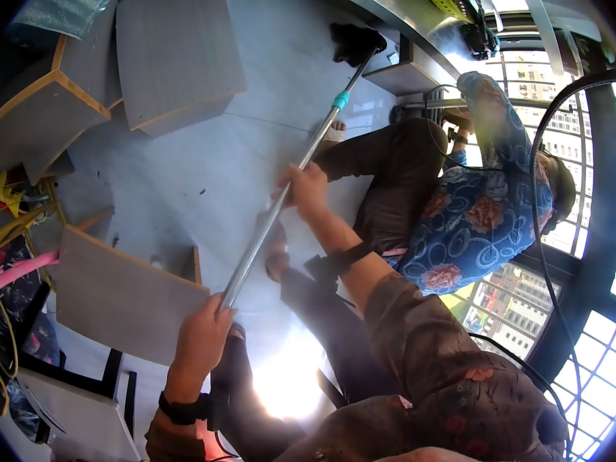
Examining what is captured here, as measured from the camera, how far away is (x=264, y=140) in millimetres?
726

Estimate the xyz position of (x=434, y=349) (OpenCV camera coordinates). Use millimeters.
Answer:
(129, 119, 193)

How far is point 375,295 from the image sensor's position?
320 mm

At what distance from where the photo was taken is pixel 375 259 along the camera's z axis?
0.350 metres

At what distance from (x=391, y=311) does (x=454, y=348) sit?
0.113 meters

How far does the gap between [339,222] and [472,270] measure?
0.348m

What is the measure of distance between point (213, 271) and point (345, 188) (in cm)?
59.4

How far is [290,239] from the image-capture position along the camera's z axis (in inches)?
31.81

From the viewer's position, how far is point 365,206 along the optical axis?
538 millimetres

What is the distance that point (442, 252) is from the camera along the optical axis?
0.459 meters

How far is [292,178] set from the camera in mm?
408

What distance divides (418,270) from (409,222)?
114 millimetres

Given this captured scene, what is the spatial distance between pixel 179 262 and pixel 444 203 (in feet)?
2.567

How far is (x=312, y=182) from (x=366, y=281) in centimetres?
18.0

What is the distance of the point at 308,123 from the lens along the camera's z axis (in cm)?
76.4

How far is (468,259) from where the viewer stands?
0.427 meters

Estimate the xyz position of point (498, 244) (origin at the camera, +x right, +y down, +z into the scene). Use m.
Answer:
(0.404, 0.027, 0.380)

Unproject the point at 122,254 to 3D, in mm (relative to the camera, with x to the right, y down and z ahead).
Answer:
(-373, 47, 368)
